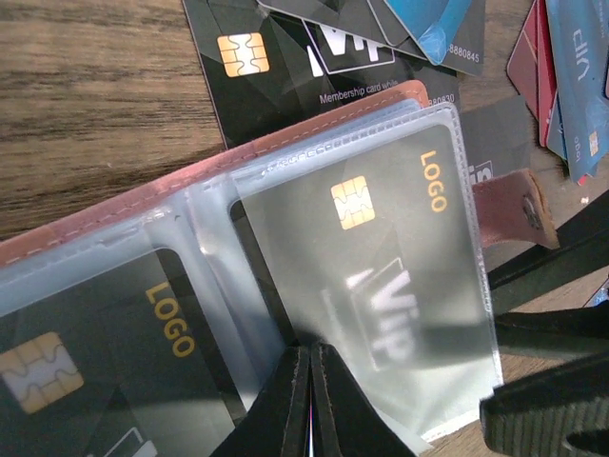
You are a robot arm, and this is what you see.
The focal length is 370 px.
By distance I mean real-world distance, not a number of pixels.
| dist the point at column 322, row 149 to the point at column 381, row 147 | 1.4 cm. |
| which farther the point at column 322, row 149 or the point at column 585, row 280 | The point at column 585, row 280. |
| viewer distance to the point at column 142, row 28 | 7.2 cm. |
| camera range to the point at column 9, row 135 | 6.3 cm. |
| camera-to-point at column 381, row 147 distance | 8.3 cm. |
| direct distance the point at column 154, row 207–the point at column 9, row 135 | 2.7 cm. |
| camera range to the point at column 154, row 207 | 6.6 cm. |
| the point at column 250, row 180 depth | 7.6 cm. |
